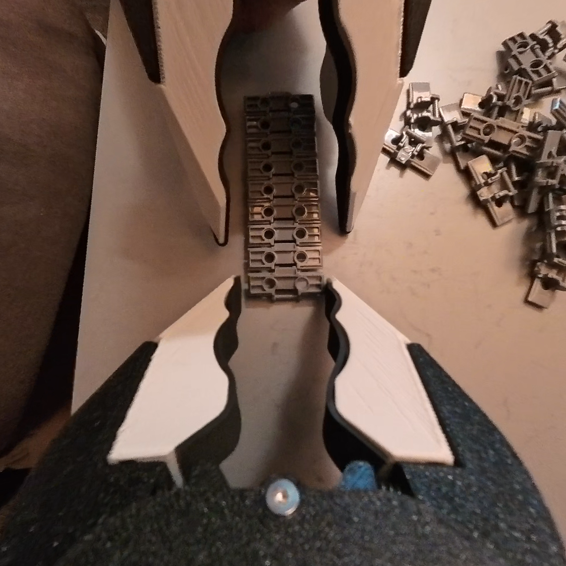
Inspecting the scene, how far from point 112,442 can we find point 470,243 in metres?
0.179

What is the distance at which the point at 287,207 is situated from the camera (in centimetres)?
15.9

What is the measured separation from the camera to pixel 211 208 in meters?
0.136

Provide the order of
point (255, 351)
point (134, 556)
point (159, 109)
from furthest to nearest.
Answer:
point (159, 109), point (255, 351), point (134, 556)

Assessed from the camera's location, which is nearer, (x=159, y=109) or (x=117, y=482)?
(x=117, y=482)

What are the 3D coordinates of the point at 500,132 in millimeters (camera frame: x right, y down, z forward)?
(112, -77, 158)

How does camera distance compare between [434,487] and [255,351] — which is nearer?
[434,487]

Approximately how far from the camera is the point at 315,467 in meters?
0.139

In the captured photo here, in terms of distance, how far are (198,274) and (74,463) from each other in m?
0.108

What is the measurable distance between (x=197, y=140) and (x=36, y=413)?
175 mm

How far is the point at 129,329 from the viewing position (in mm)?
153

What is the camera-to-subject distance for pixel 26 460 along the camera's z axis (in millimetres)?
189

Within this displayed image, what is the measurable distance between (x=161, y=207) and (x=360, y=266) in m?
0.112

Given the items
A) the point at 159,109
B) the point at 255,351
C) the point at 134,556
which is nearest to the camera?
the point at 134,556

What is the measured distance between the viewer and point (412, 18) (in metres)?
0.111

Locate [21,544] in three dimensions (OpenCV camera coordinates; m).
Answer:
(-0.044, 0.044, 0.046)

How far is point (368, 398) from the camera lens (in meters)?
0.072

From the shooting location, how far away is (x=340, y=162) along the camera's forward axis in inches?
5.61

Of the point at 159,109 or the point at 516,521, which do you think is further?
the point at 159,109

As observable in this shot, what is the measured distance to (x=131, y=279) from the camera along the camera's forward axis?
0.158m

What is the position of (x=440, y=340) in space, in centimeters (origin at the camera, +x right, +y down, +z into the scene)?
(8.2, 3.1, 15.1)

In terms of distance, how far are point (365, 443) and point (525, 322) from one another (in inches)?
5.56

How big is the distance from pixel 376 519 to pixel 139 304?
0.475 feet
